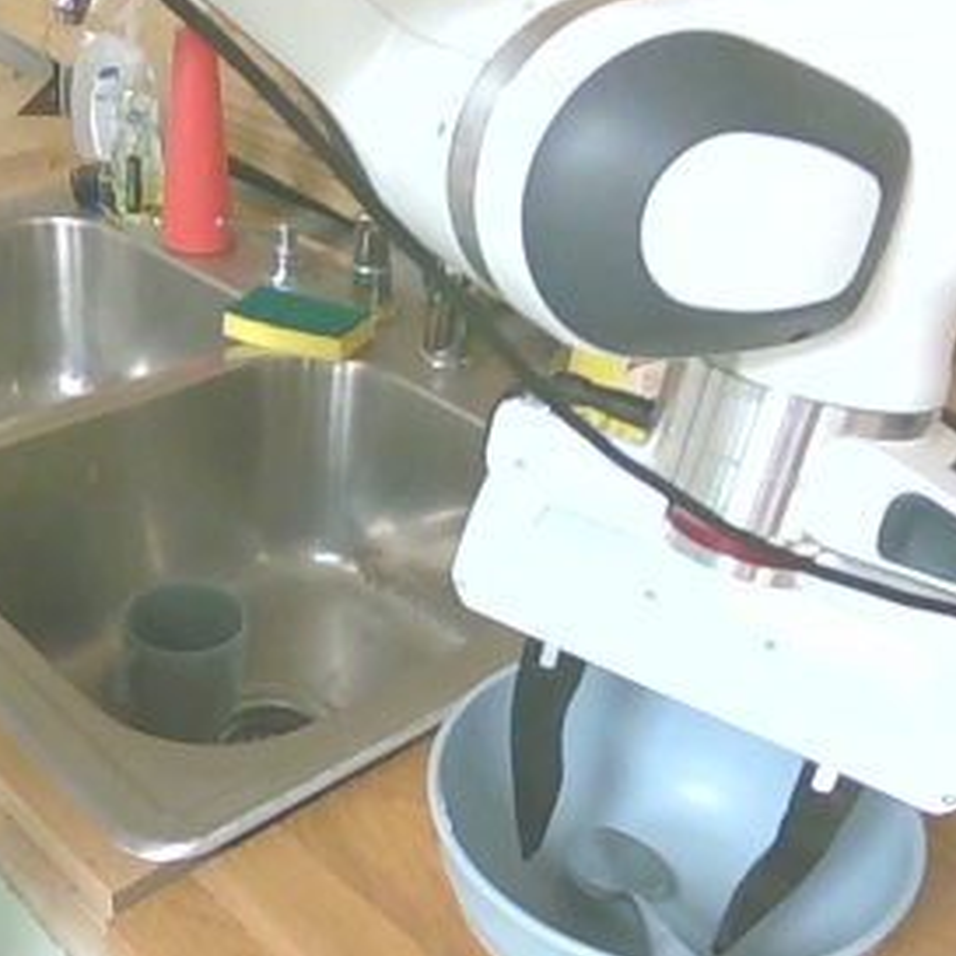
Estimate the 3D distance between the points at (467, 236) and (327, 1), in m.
0.093
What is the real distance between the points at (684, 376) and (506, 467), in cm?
8.3
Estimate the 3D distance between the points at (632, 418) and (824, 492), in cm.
8.5
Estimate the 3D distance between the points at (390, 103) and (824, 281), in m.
0.146
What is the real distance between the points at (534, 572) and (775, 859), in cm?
13.4
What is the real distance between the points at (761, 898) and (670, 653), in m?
0.097
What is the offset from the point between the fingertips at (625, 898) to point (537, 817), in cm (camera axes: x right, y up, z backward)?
-3.5, 3.2, -0.1
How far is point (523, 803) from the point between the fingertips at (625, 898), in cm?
5.5
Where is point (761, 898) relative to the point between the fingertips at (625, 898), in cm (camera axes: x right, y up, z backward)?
3.8, 0.9, 4.7
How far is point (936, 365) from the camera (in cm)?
41.4
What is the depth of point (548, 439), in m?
0.493
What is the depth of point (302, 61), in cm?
43.0
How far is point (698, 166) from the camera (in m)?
0.343
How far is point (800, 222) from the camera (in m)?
0.355
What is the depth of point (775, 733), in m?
0.471
